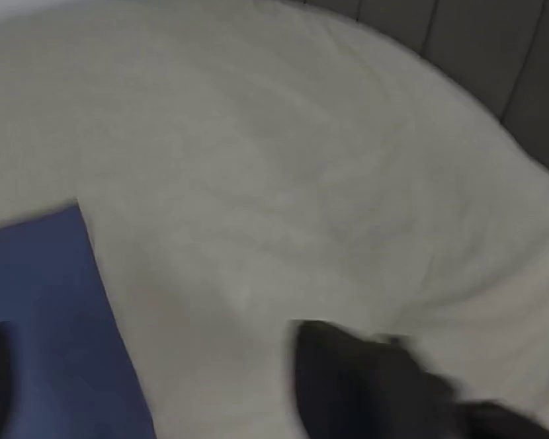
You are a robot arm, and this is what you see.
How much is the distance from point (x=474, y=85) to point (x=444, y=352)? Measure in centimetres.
about 38 cm

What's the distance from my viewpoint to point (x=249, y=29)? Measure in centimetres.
about 61 cm

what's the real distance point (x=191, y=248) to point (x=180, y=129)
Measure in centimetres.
about 16 cm

